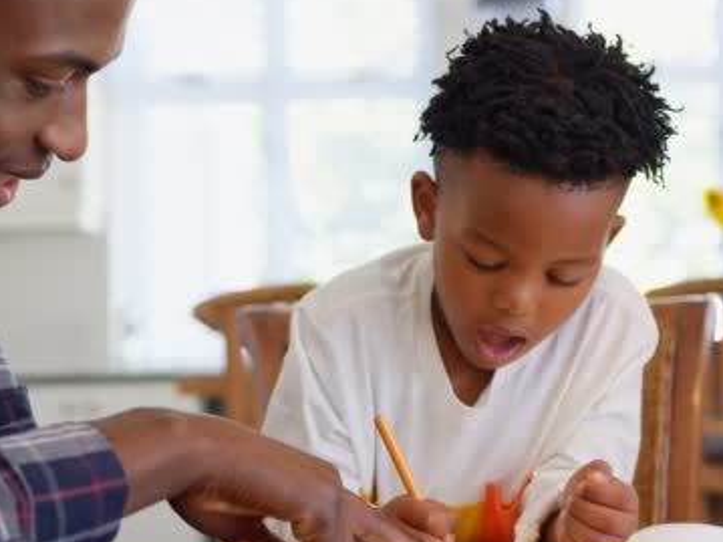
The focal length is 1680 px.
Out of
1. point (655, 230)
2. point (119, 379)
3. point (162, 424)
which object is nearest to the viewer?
point (162, 424)

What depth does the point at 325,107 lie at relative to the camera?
6.11 metres

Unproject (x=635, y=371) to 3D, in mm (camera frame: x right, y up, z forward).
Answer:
(253, -93, 1546)

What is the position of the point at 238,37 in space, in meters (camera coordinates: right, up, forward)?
(-0.45, 0.85, 6.14)

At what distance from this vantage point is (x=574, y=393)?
152 cm

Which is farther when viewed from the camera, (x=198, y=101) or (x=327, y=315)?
(x=198, y=101)

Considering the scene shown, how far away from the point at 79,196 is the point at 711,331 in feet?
13.4

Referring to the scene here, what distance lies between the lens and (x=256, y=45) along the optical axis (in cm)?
613

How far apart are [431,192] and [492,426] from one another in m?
0.22

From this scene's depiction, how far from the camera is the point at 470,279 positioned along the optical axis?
1439 millimetres

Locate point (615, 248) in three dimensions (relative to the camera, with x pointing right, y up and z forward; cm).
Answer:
(90, 8, 594)

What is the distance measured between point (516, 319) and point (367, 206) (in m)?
4.70

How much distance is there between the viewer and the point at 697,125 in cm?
595

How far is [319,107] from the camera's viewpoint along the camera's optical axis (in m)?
6.11

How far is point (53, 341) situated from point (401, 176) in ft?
4.56

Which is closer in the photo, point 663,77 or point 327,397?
point 327,397

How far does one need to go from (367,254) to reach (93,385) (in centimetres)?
158

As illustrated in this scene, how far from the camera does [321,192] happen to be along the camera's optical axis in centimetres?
613

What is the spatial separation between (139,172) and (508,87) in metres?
4.79

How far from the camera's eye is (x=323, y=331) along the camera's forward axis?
153 centimetres

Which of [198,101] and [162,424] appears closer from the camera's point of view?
[162,424]

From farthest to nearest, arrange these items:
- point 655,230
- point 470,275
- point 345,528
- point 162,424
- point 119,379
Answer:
point 655,230 > point 119,379 > point 470,275 > point 345,528 > point 162,424

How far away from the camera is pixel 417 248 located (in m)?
1.69
